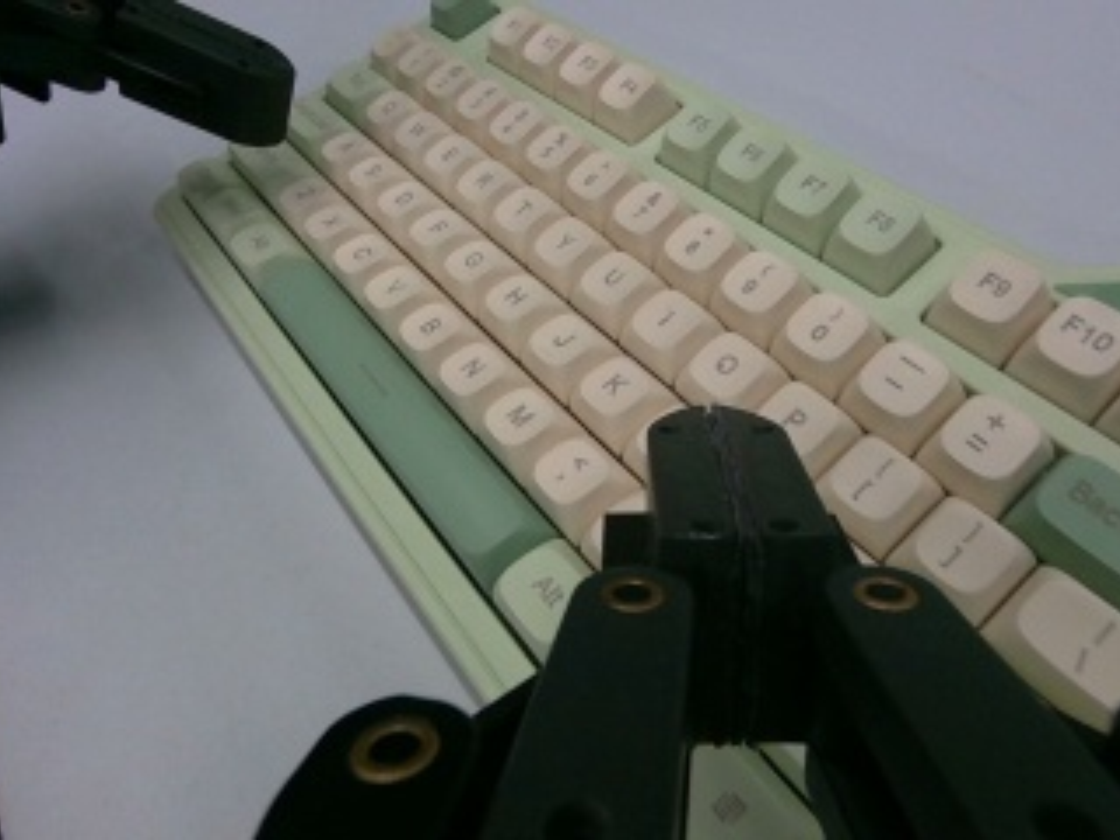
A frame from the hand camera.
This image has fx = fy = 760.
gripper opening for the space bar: 1.6 cm
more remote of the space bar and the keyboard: the keyboard
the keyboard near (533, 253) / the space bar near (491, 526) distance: 7.3 cm
